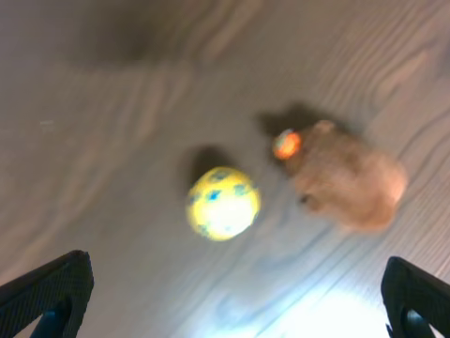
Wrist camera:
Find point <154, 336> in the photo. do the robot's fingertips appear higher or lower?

Higher.

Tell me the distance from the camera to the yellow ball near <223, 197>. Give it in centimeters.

27.2 centimeters.

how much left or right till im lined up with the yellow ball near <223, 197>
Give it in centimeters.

Left 0.9 centimeters.

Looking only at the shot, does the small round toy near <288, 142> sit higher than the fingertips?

Yes.

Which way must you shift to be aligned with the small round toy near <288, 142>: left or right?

Right.

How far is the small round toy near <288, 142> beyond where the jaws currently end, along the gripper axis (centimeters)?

20.3 centimeters.

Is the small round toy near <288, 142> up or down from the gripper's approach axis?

Down.

